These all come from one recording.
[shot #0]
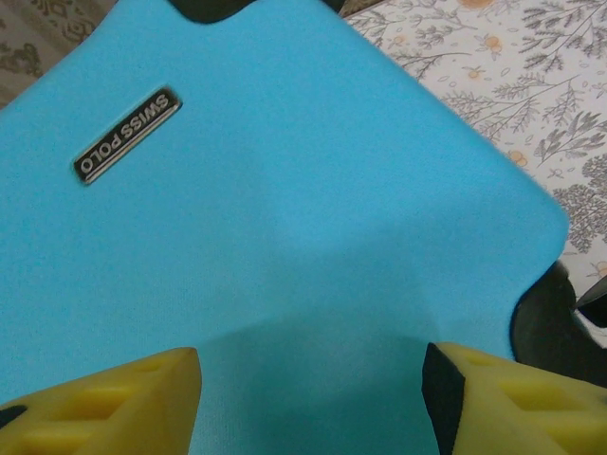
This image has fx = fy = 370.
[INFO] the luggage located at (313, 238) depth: 5 inches
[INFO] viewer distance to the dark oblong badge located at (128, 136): 6 inches
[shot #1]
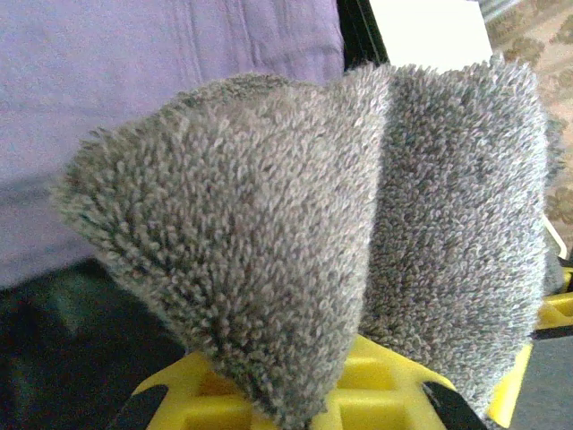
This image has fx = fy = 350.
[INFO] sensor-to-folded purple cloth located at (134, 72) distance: 8 inches
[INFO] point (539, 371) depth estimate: 5 inches
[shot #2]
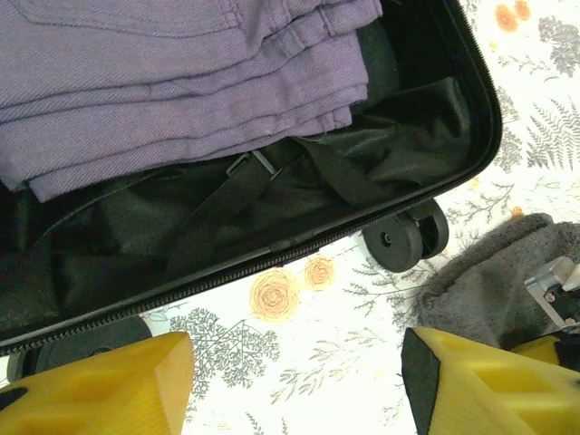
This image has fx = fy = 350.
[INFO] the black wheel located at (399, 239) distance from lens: 10 inches
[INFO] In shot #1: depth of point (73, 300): 7 inches
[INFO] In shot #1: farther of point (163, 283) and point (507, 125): point (507, 125)
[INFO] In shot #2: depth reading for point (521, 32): 17 inches
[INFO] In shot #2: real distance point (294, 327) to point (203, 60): 8 inches
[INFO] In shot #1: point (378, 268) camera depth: 4 inches
